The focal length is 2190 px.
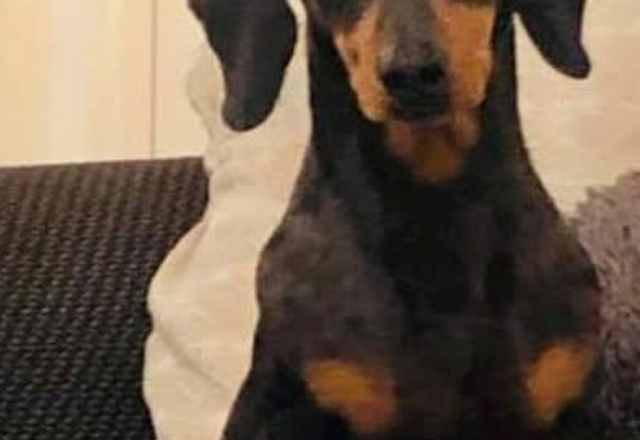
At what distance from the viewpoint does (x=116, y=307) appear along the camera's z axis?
1339mm

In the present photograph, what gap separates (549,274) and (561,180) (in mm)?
253

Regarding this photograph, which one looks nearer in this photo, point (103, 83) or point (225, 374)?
point (225, 374)

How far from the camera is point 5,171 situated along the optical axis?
142cm

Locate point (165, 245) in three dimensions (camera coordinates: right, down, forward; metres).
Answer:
(-0.10, 0.02, 1.36)

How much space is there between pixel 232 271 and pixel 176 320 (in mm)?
47

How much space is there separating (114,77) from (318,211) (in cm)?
82

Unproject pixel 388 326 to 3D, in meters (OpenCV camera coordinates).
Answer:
(0.03, 0.04, 0.91)

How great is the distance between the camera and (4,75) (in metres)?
1.82

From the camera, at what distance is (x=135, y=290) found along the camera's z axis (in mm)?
1342

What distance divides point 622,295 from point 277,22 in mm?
214

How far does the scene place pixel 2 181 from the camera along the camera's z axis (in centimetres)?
141

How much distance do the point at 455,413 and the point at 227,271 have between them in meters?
0.35

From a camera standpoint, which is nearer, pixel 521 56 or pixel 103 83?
pixel 521 56

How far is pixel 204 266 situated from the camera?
49.5 inches

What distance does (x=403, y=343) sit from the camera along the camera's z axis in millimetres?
912

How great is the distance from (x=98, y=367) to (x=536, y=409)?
1.51 ft

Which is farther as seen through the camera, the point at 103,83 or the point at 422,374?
the point at 103,83

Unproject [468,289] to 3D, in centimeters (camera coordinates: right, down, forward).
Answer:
(6, 3, 92)

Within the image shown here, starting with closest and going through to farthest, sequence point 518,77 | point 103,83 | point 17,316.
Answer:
point 518,77
point 17,316
point 103,83

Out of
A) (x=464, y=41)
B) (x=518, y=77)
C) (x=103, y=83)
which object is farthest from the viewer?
(x=103, y=83)

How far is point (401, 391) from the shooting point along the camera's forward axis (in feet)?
2.99

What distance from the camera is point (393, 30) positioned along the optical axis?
881 millimetres
